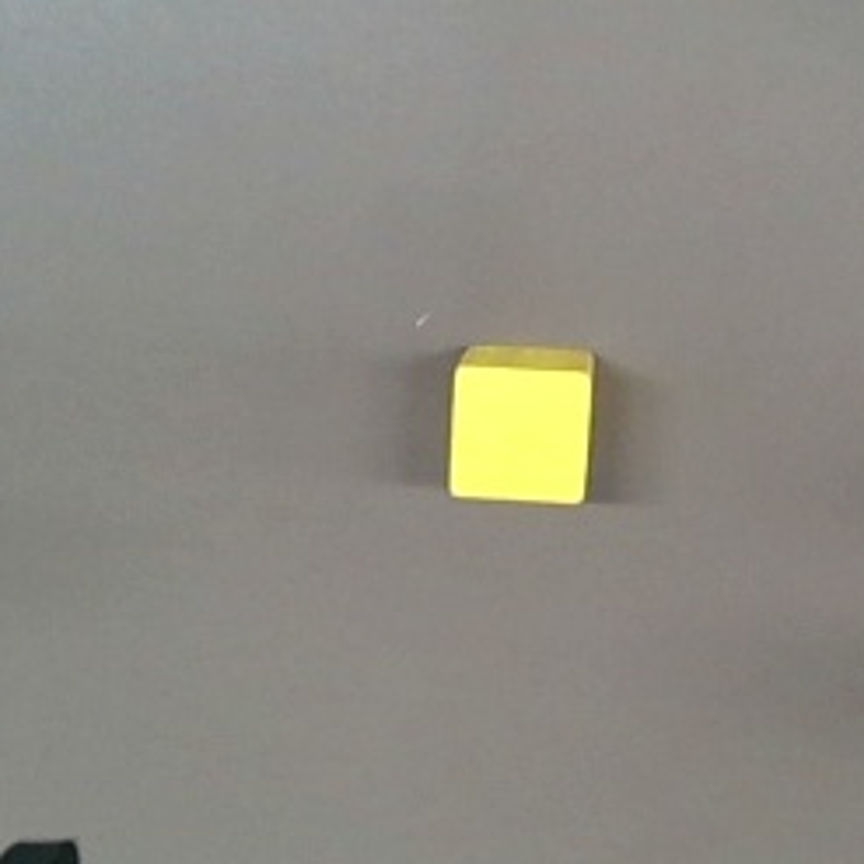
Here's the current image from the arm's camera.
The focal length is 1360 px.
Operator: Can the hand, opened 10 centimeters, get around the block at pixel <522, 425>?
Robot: Yes
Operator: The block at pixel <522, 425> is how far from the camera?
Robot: 488 millimeters
